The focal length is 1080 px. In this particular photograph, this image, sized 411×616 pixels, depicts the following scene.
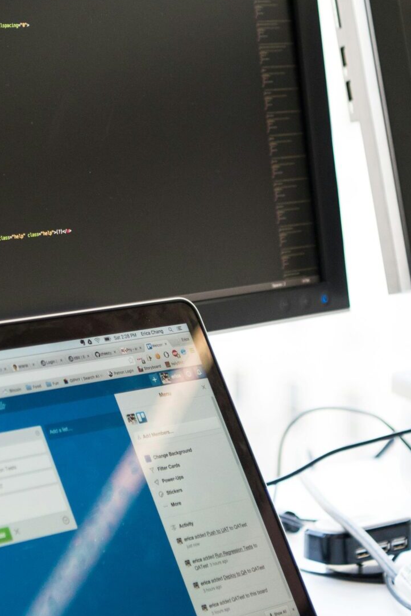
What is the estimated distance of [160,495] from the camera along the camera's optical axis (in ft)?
2.00

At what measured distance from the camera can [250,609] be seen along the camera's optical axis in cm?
61

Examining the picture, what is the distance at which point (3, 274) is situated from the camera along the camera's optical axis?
70 cm

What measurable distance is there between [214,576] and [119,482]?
7 cm

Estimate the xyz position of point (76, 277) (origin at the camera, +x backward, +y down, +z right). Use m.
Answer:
(-0.73, -0.02, -0.09)

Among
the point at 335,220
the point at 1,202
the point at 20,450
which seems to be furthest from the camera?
the point at 335,220

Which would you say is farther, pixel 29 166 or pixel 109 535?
pixel 29 166

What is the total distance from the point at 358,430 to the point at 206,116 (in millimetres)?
846

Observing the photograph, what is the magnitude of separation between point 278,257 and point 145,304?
0.63ft

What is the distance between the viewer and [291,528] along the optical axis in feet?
2.92

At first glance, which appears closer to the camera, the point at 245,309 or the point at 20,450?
the point at 20,450

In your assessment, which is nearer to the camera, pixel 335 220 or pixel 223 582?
pixel 223 582

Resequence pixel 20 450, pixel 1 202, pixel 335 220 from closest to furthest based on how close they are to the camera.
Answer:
pixel 20 450
pixel 1 202
pixel 335 220

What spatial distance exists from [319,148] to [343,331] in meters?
0.95

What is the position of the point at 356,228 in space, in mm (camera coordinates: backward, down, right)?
(-1478, -108, 204)

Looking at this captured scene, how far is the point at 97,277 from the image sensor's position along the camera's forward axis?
738mm

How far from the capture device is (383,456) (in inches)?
45.2

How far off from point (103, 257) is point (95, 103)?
0.11 meters

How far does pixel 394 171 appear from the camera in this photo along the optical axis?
2.76 feet

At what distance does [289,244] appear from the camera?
0.83m

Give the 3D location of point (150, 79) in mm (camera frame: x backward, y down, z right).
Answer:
(-762, -163, -39)

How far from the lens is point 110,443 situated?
61 cm

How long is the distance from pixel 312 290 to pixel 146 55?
0.22 m
